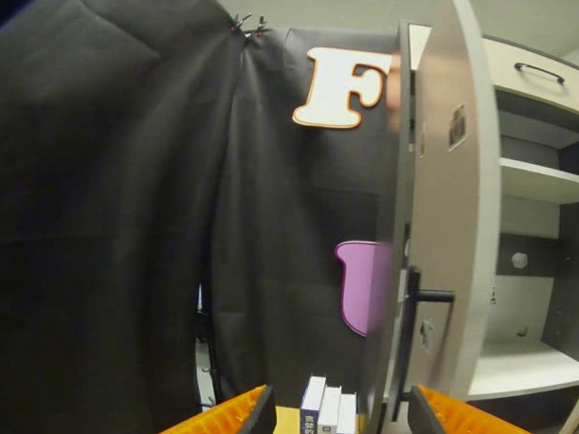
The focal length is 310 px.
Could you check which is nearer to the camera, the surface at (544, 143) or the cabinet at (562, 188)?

The cabinet at (562, 188)

